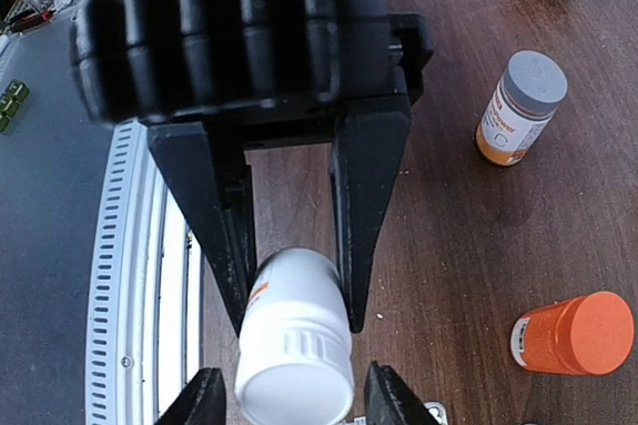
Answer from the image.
Question: Dragging a cursor across the photo from the right edge to the left edge, which would it pass first, the ribbed white cap seen at <294, 381> or the grey-capped orange bottle seen at <522, 109>?
(A) the grey-capped orange bottle
(B) the ribbed white cap
Answer: A

Question: If the grey-capped orange bottle seen at <522, 109> is handed over to where the ribbed white cap seen at <294, 381> sits, which way does it travel in the image, right or left?
(A) left
(B) right
Answer: A

